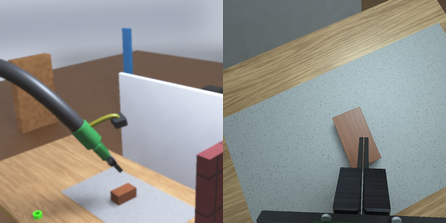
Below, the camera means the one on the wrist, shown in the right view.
Operator: camera distance: point (362, 24) less than the block @ (350, 135)?
Robot: No.
Operator: quick q: point (398, 146) under 50 centimetres from the cam?
Robot: Yes.
Operator: distance from the block @ (350, 135) to point (354, 84), in cm?
Robot: Approx. 9.1 centimetres.
Operator: Measure point (420, 78) to point (316, 87), straight line. Report lengths in cm.
Robot: Approx. 17.4 centimetres.
Operator: What's the z-distance of point (425, 93) from the camera, in cm?
Robot: Approx. 25.2 centimetres.
Operator: I need to know if point (420, 78) is closer than 50 centimetres to the camera.
Robot: Yes.
